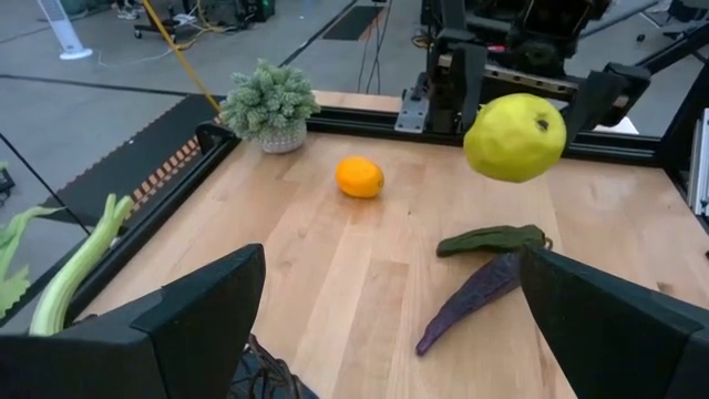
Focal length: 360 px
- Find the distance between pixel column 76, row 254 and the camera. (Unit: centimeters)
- 27.5 cm
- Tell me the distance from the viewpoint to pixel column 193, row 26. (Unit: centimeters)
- 417.7 cm
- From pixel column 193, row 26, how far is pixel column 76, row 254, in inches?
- 187.3 in
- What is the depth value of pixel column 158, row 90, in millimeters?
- 2955 mm
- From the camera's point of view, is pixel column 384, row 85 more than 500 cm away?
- No
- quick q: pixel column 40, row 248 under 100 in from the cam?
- Yes
